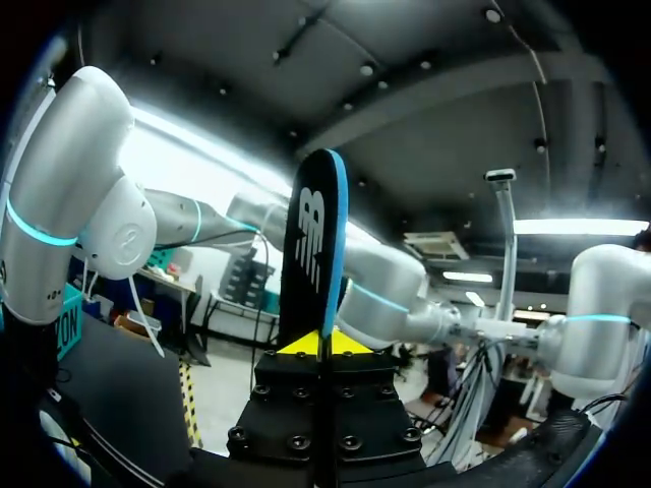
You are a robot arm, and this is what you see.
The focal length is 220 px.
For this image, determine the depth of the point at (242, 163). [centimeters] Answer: 268.7 centimeters.
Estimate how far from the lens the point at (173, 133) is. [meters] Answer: 2.167 meters.
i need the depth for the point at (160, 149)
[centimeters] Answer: 217.2 centimeters.
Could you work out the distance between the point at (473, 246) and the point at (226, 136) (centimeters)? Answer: 480.0 centimeters.
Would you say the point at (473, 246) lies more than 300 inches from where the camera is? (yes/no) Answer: No.
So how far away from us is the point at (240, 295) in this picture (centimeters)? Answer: 254.0 centimeters.
